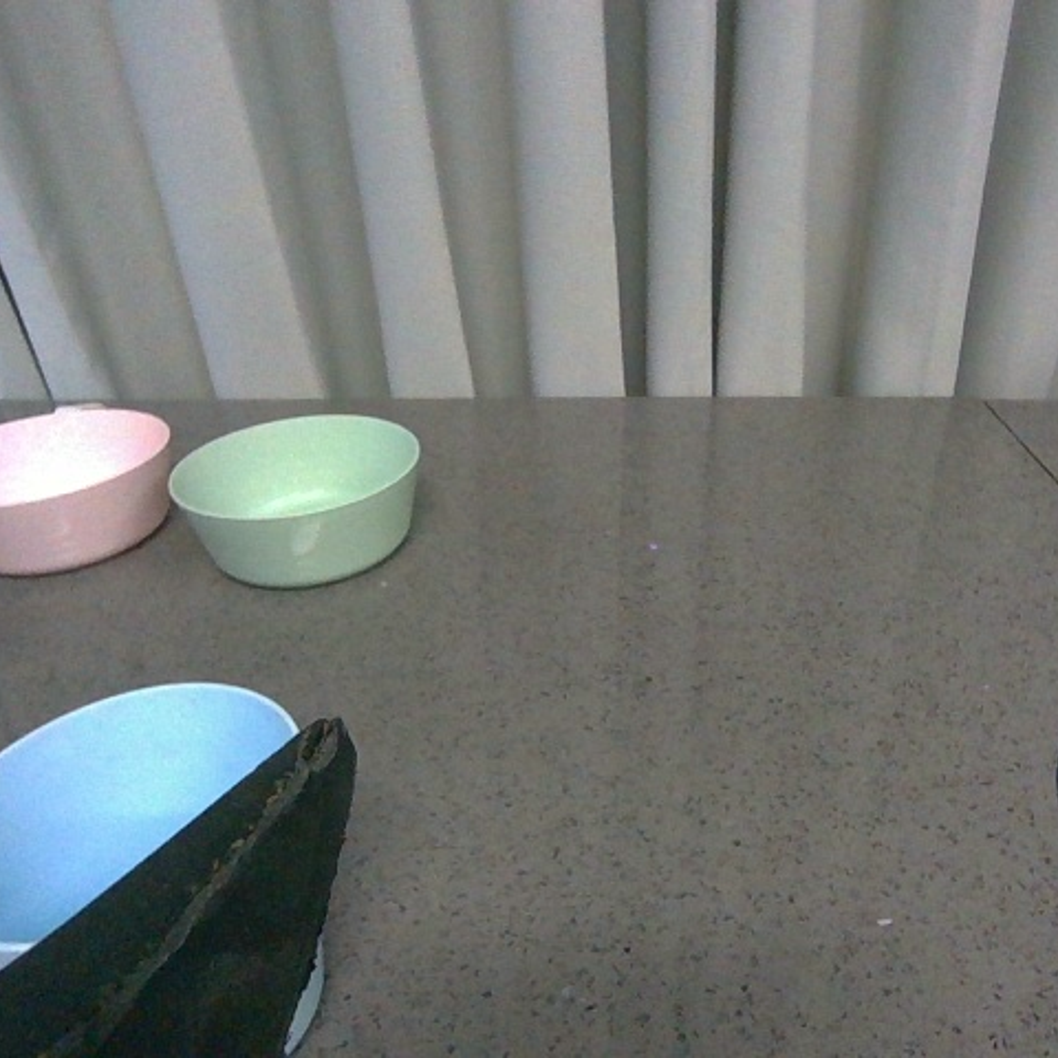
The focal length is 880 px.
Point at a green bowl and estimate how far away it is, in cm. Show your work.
Location: (318, 519)
Edge pixels: (173, 500), (413, 500)
Span in pixels = 413 - 173 = 240 px
Physical span ≈ 11.2 cm
Depth = focal length · physical span / span in pixels = 880 · 11.2 / 240 = 41.1 cm
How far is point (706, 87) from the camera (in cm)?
54.1
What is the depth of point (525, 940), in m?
0.256
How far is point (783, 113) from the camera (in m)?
0.543
